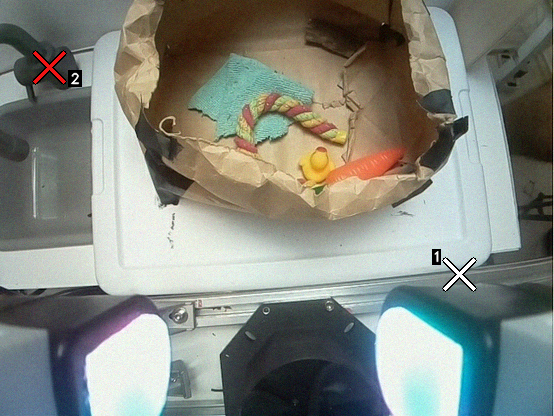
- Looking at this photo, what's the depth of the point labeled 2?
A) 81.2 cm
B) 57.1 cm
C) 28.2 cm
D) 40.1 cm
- C
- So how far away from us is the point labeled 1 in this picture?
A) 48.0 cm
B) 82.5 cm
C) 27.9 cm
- C
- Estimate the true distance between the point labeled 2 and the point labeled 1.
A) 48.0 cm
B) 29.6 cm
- A
